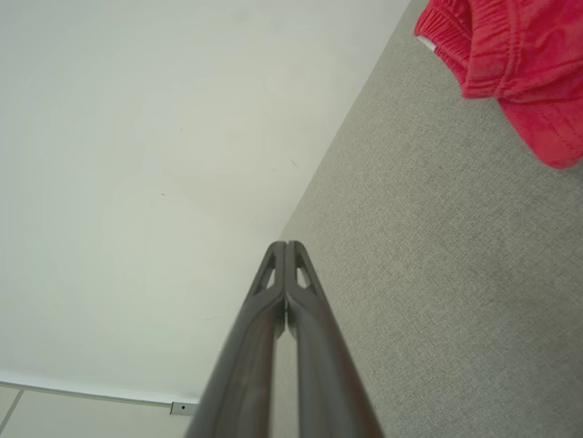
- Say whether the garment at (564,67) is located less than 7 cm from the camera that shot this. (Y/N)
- N
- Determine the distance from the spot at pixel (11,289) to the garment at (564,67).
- Straight line: 109.0 cm.
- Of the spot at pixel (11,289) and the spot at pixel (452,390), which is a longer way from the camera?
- The spot at pixel (11,289) is further away.
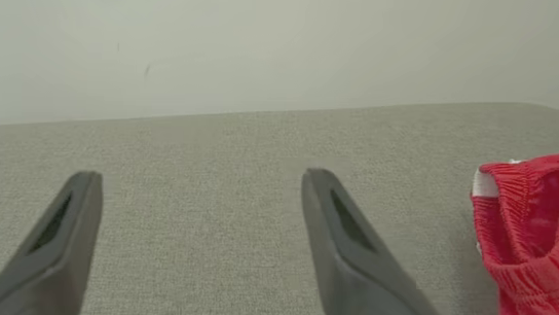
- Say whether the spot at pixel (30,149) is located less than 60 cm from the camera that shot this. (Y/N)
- Y
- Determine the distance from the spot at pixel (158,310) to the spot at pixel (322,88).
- Straight line: 45.8 cm.
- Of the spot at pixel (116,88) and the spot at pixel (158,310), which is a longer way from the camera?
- The spot at pixel (116,88) is further away.
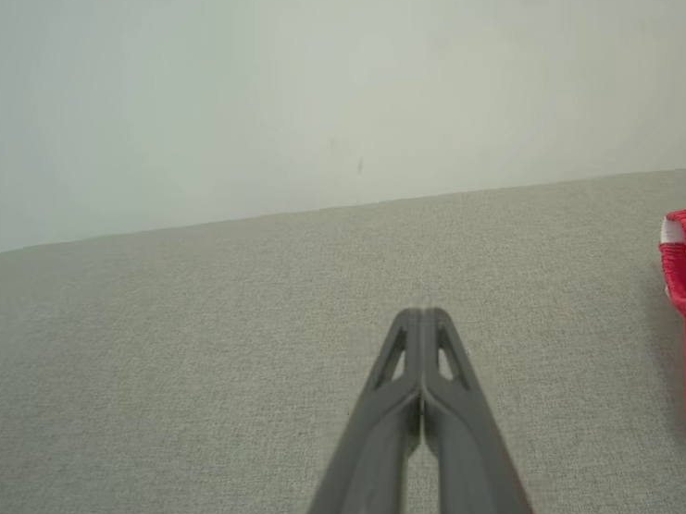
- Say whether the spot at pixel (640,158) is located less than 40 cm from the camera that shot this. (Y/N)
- N
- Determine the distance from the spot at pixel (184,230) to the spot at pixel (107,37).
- Straight line: 29.2 cm.
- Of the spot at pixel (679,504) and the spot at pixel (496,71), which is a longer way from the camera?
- The spot at pixel (496,71) is further away.
